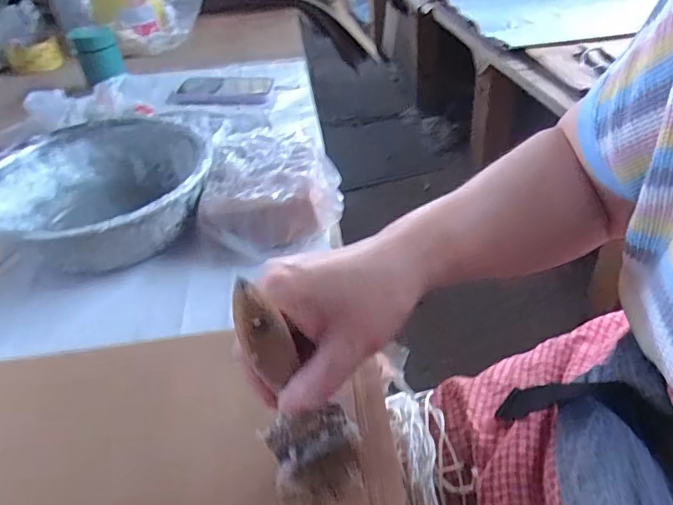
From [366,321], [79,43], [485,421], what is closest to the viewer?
[366,321]

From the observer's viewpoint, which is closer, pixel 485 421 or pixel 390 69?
pixel 485 421

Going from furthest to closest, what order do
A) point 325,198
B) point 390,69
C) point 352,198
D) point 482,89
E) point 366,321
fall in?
point 390,69 > point 352,198 > point 482,89 > point 325,198 > point 366,321

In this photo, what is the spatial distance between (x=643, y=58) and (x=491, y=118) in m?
1.179

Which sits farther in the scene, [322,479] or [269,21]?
[269,21]

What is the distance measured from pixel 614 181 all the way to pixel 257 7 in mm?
1110

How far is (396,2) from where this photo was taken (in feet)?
6.689

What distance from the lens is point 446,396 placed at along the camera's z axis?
18.21 inches

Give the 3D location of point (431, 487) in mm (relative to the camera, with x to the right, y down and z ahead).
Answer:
(77, 190, 390)

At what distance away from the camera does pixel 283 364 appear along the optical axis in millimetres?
250

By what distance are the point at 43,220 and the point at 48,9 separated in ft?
2.942

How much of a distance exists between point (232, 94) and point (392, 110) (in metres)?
1.982

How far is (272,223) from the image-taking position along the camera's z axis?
48.2 cm

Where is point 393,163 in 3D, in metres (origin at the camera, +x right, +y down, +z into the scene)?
(0.219, -0.340, 1.858)

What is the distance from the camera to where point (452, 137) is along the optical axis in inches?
75.17

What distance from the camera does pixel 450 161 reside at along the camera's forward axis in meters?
1.873

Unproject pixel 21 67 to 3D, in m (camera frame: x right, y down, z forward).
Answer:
(-0.604, -0.357, 0.997)

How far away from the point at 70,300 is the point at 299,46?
964 mm

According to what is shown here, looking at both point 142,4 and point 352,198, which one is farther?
point 352,198

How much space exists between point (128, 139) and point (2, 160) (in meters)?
0.124

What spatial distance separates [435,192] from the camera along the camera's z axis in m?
1.861

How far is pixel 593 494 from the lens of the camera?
0.271 meters

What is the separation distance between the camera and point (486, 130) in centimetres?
138.1
